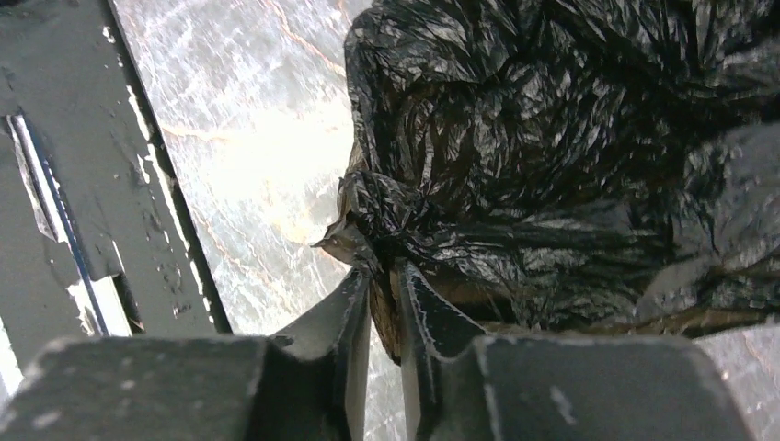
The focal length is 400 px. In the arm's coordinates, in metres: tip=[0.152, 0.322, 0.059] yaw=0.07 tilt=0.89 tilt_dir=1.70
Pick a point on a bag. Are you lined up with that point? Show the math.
Bag: pixel (561, 175)
Where the gripper would land if lowered vertically: (383, 266)
Offset right in the picture ≈ 0.079 m
Offset up in the picture ≈ 0.039 m
Picture right, in the arm's axes = (cos(yaw), sin(yaw)) = (cos(0.07), sin(0.07)) = (0.998, 0.070)
Picture up, in the arm's axes = (-sin(yaw), cos(yaw)) = (-0.070, 0.998)
Move = offset right × picture right + offset up × picture up = 0.079 × (0.998, 0.070) + 0.039 × (-0.070, 0.998) = (0.076, 0.044) m
Goal = tip + move = (0.152, 0.322) + (0.076, 0.044) = (0.228, 0.366) m
Distance to move = √(0.076² + 0.044²) = 0.088 m
Lined up (within 0.02 m)? 0.088 ≥ 0.02, so no
